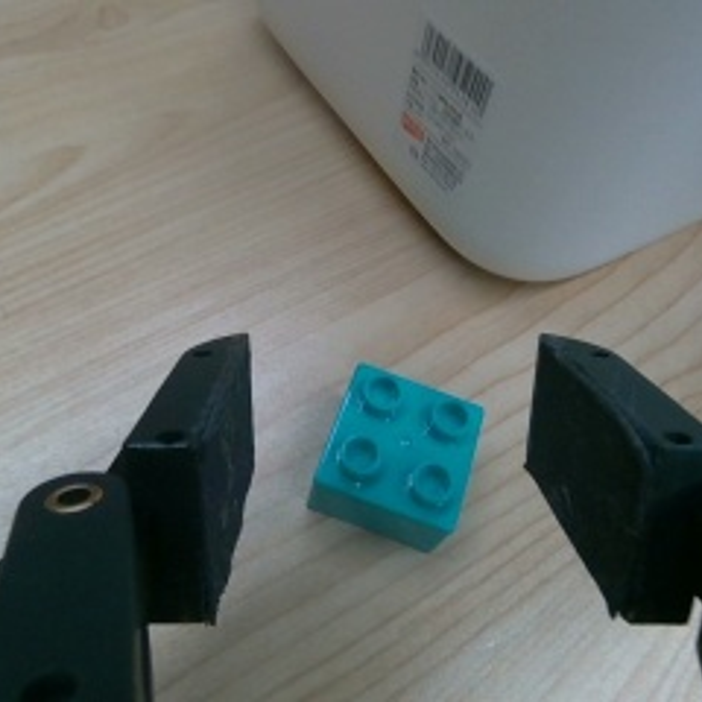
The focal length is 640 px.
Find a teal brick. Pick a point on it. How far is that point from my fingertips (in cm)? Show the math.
Where the fingertips would meet: pixel (385, 393), depth ≈ 11.4 cm
Teal brick: pixel (399, 454), depth ≈ 13.9 cm
Ahead = object depth - fingertip depth = 13.9 - 11.4 = 2.5 cm
Right of the fingertips ≈ 0.5 cm
Down from the fingertips ≈ 1.5 cm
Straight-line distance = √(ahead² + right² + down²) = √(2.5² + 0.5² + 1.5²) = 3.0 cm
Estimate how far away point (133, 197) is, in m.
0.190
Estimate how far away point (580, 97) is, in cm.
12.6
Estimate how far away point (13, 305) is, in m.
0.167
